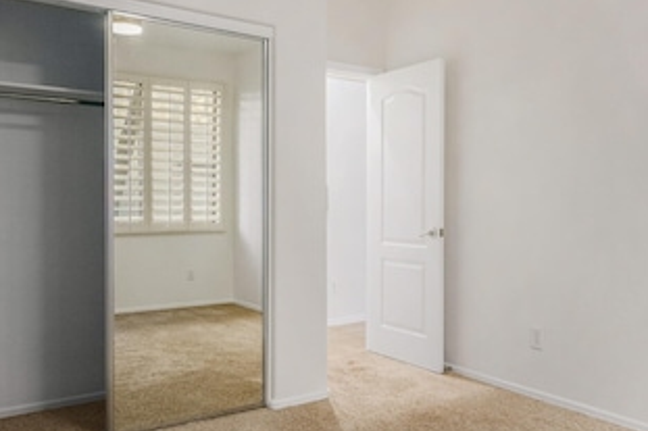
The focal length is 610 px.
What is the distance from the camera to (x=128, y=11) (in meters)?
3.17

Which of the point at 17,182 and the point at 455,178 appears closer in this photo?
the point at 17,182

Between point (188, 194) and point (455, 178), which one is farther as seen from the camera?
point (455, 178)

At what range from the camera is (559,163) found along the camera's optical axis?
3488mm

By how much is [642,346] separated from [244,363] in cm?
217

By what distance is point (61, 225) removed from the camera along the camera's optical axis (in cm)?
367

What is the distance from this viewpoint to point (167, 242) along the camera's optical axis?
3312 mm

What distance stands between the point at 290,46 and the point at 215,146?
74 cm

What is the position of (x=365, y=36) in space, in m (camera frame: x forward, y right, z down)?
(4.75, 0.34, -1.40)

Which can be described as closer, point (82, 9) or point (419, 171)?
point (82, 9)

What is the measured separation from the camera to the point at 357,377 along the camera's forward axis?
414 cm

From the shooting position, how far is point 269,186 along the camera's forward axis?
3.55 m

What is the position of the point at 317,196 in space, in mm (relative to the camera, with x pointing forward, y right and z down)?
(3681, -20, -113)

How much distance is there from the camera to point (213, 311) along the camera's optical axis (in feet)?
11.4

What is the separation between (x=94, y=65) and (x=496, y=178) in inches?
98.2

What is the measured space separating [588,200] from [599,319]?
2.18 ft

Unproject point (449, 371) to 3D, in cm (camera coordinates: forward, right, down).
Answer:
(426, 89, 110)

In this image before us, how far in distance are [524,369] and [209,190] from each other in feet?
7.17

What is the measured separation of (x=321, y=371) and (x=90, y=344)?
136cm

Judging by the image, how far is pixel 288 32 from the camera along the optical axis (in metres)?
3.59

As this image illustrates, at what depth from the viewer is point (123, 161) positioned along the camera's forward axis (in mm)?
3209
